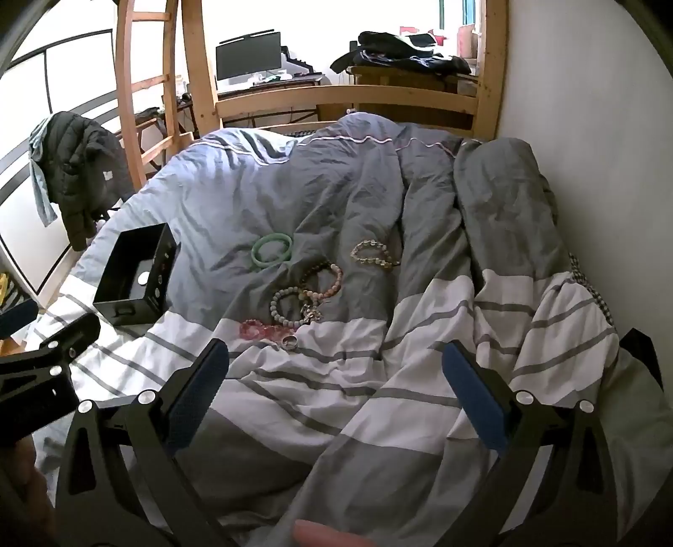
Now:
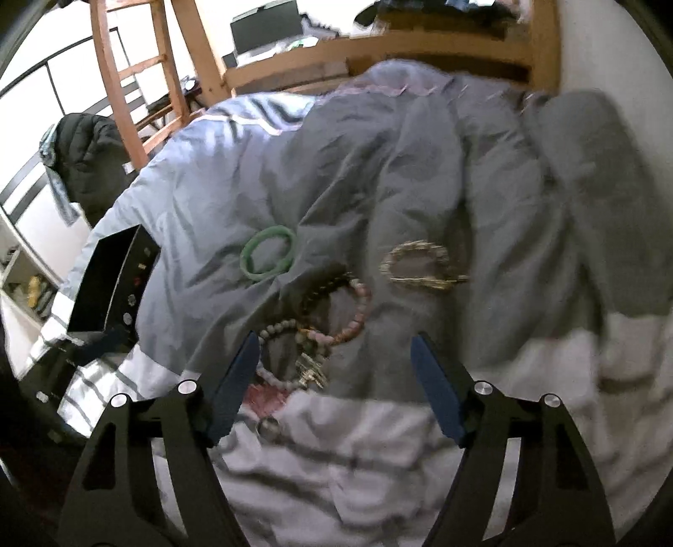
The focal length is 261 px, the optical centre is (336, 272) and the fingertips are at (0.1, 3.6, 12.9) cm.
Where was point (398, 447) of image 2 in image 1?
[368, 341]
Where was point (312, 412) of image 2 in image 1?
[315, 331]
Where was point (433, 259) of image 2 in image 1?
[379, 251]
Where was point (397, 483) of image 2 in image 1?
[371, 362]
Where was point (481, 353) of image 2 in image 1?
[405, 290]
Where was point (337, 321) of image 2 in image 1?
[324, 286]
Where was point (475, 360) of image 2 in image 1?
[402, 294]
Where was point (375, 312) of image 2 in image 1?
[347, 277]
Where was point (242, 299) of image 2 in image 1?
[258, 276]
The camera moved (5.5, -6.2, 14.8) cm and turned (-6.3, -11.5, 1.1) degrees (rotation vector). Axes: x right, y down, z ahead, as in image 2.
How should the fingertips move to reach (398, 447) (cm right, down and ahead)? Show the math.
Match in image 1: (368, 341)
Lens distortion: too large to triangulate
Depth by eye ≈ 13.1 cm
Right of the camera ≈ 3.8 cm
Down from the camera ≈ 10.8 cm
From the fingertips = (right, down, depth) - fingertips = (3.8, 10.8, 13.1) - (0.1, 3.6, 12.9) = (3.7, 7.2, 0.2) cm
Between the fingers? no
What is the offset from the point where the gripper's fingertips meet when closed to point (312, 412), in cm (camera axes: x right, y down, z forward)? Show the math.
Match in image 1: (315, 331)
Lens distortion: too large to triangulate
Depth by eye ≈ 16.4 cm
Right of the camera ≈ -1.7 cm
Down from the camera ≈ 9.9 cm
From the fingertips = (right, down, depth) - fingertips = (-1.7, 9.9, 16.4) - (0.1, 3.6, 12.9) = (-1.8, 6.3, 3.5) cm
Between the fingers? no
